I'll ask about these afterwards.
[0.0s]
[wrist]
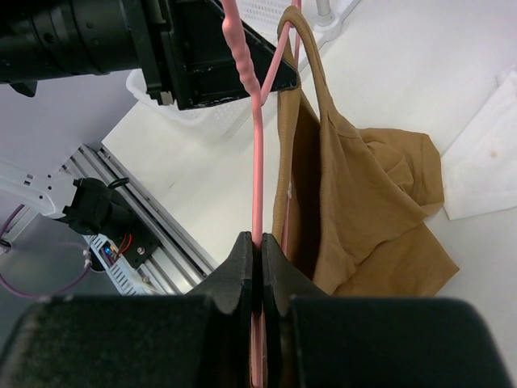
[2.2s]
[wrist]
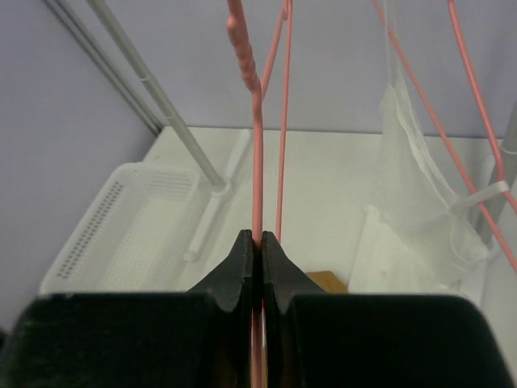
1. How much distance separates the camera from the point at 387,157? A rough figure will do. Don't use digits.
Twenty inches
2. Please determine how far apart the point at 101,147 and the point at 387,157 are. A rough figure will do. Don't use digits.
Twenty-nine inches
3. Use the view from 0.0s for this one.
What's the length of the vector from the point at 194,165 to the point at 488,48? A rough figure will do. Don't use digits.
Twenty-two inches
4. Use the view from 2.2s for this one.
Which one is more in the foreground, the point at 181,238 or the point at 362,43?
The point at 362,43
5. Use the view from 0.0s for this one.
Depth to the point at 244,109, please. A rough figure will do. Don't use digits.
Twenty-four inches
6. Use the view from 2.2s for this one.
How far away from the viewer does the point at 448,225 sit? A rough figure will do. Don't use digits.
Thirteen inches
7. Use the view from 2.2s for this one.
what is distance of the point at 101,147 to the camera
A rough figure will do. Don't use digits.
Thirty-four inches
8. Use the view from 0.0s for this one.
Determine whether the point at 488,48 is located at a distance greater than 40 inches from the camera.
No
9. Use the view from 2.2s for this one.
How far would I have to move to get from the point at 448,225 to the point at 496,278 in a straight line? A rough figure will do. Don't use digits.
Nine inches
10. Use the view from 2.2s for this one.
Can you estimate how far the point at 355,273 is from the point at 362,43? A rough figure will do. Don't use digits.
Sixteen inches
